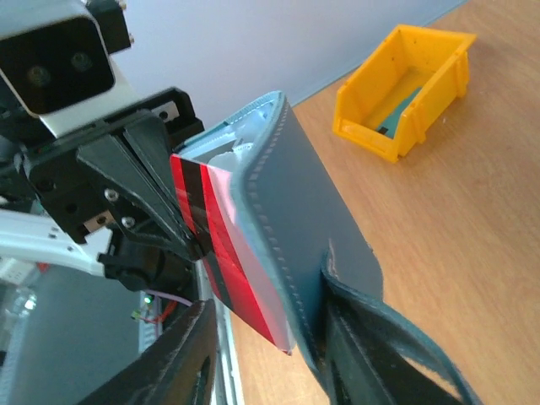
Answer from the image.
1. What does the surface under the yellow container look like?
Brown wood-look surface
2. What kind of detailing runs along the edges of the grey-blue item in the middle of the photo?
A line of stitching
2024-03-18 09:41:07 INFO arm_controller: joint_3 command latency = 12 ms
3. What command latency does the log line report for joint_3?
12 ms
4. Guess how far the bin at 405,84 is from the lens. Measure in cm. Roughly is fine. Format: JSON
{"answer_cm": 52}
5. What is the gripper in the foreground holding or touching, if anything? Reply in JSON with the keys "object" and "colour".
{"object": "wallet or pouch", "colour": "grey-blue"}
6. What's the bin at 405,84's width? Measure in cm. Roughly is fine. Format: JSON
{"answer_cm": 13}
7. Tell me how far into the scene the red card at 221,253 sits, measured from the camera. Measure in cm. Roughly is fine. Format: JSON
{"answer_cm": 13}
